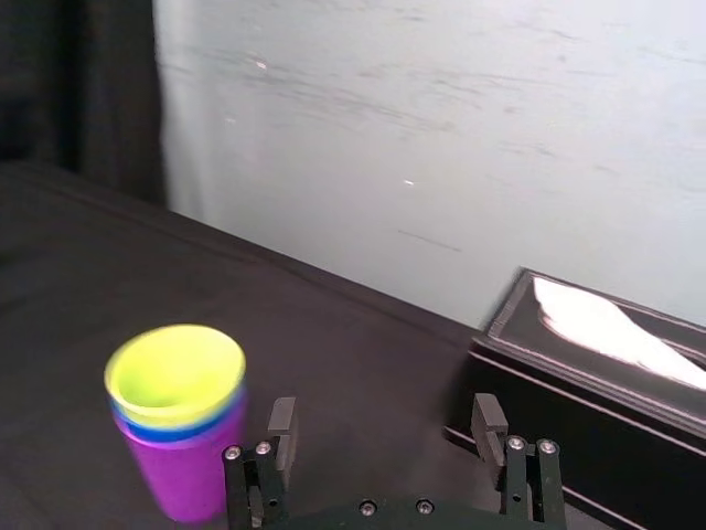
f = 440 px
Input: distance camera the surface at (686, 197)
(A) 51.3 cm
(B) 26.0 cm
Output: (A)
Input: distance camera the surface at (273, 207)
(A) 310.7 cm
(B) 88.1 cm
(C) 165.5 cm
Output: (B)
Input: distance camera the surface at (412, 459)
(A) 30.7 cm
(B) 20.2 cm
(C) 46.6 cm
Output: (A)
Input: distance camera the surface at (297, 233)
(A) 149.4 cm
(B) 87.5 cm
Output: (B)
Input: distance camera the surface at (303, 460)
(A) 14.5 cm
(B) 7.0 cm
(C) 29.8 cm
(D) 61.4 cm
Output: (C)
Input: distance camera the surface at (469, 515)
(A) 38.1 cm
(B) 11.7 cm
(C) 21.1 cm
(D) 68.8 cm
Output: (B)
